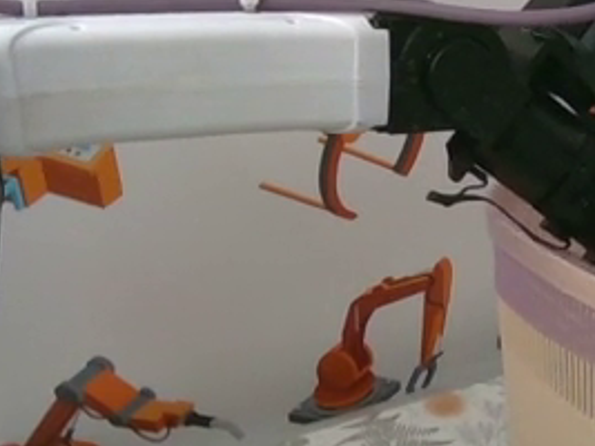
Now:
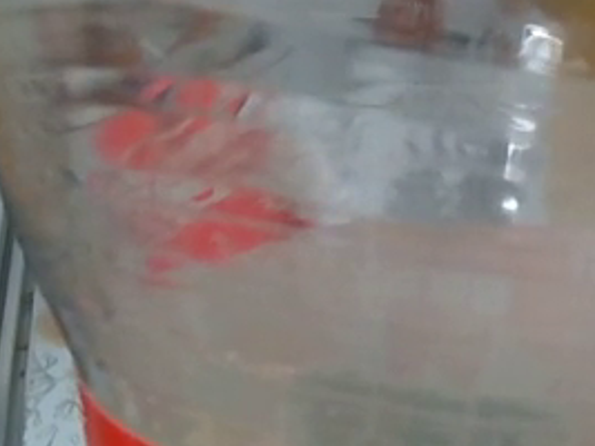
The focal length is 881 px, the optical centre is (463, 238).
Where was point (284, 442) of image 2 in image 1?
out of view
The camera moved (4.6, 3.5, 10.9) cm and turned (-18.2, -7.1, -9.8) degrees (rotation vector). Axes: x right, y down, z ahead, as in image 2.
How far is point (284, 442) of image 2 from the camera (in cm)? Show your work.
Same point in image 1: out of view, so can't triangulate
Depth by eye ≈ 4.8 cm
